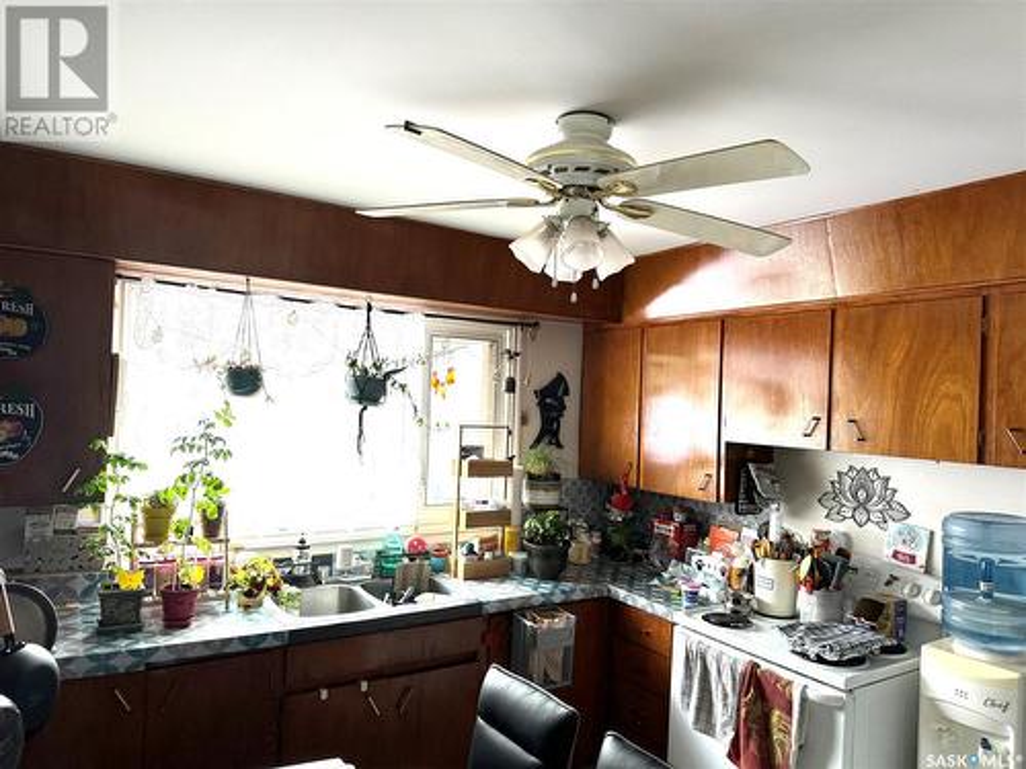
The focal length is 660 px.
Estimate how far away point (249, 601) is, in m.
2.396
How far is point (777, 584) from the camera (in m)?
2.613
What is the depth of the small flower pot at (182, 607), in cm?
217.8
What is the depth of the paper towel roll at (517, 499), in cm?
343.6
